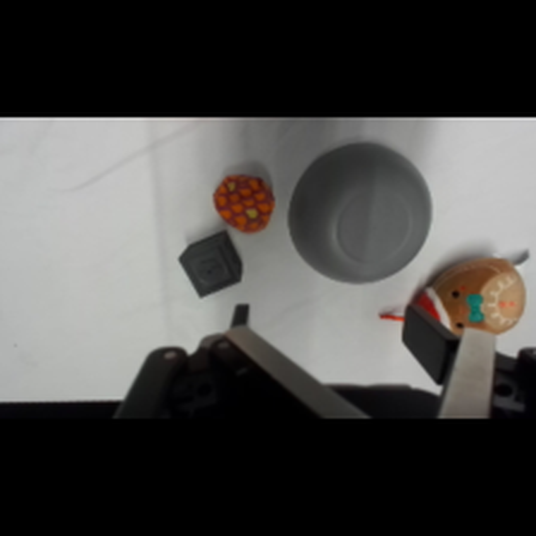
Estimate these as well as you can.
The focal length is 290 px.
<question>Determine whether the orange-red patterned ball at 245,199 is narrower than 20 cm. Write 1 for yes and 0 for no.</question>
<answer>1</answer>
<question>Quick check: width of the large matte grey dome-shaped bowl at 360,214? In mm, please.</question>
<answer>155 mm</answer>
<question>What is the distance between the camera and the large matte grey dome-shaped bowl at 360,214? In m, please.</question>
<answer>0.313 m</answer>
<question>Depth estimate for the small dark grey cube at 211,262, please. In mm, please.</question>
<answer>339 mm</answer>
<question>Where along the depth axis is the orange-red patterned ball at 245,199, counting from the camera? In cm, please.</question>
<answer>32.0 cm</answer>
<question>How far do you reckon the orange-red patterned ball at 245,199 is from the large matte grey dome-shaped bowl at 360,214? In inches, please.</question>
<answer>5.0 in</answer>
